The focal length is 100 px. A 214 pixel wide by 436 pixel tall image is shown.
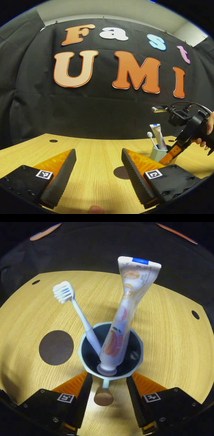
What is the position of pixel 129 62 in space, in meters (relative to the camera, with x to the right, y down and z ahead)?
(0.169, -0.352, 0.593)

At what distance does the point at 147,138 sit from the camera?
2.373ft

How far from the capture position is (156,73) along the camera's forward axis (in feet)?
2.06

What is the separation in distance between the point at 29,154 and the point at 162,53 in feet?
4.07

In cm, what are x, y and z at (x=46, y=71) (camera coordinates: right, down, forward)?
(-43.2, -30.3, 55.0)

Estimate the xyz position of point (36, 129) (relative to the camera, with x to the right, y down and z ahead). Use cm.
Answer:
(-51.4, 19.2, 54.5)

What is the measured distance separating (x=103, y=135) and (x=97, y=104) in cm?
25.9

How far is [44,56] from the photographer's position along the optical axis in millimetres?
512

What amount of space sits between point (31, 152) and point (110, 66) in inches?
29.24

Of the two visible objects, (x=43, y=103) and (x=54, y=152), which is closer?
(x=54, y=152)

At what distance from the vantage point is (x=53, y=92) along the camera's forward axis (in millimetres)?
573

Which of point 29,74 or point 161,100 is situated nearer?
point 29,74

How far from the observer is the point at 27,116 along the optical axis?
0.49 m

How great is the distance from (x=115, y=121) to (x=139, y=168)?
0.57 m

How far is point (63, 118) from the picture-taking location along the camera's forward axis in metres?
0.60

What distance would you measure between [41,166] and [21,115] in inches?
25.17

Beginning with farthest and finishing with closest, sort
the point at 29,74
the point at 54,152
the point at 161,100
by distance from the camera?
the point at 161,100
the point at 29,74
the point at 54,152

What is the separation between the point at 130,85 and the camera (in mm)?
618

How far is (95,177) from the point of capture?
9.85 inches

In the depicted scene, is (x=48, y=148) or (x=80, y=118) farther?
(x=80, y=118)

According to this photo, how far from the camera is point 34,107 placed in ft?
1.73

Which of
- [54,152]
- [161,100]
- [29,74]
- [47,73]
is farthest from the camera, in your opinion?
[161,100]

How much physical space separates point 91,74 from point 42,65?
0.39 m
